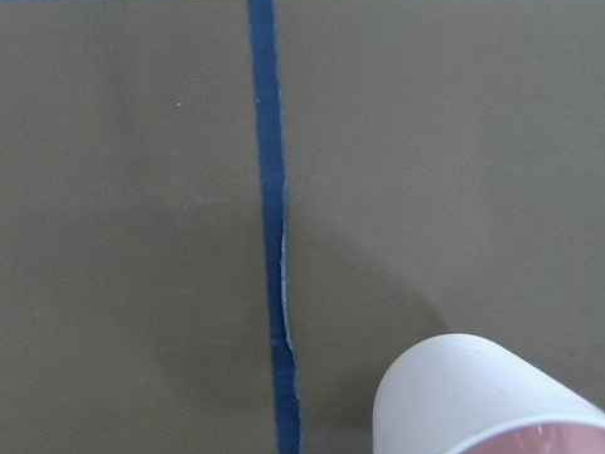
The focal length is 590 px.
The camera is separated from the surface at (61, 411) by 23.6 cm.
The distance between the camera and the surface at (262, 372) comes out to 24.0 cm.
The direct distance between the surface at (61, 411) and the surface at (34, 128) works out to 10.9 cm.
The z-distance from the camera to the surface at (122, 238) is 23.2 cm.
The direct distance between the surface at (475, 151) and the surface at (221, 115) works out to 10.5 cm.
The distance from the camera to the surface at (475, 151) is 23.9 cm.
The distance between the camera and the surface at (34, 128) comes out to 22.6 cm.
The camera is separated from the surface at (206, 117) by 23.0 cm.
